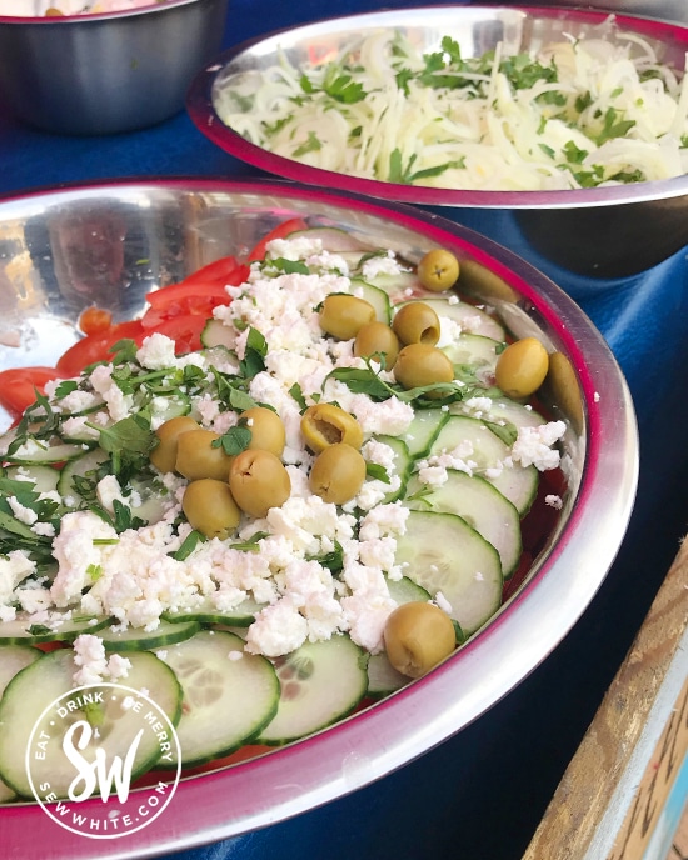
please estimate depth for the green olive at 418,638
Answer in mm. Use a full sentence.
In camera coordinates, the green olive at 418,638 has a depth of 378 mm.
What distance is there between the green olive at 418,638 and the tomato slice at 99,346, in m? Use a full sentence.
The green olive at 418,638 and the tomato slice at 99,346 are 0.267 m apart.
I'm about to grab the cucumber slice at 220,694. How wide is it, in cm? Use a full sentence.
Side to side, the width of the cucumber slice at 220,694 is about 3.8 cm.
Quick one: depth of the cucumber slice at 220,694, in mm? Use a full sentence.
From the lens, the cucumber slice at 220,694 is about 379 mm away.
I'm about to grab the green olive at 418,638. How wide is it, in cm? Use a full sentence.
The real-world width of the green olive at 418,638 is close to 2.2 cm.
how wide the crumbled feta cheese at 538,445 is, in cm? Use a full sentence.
In reality, the crumbled feta cheese at 538,445 is 1.9 cm wide.
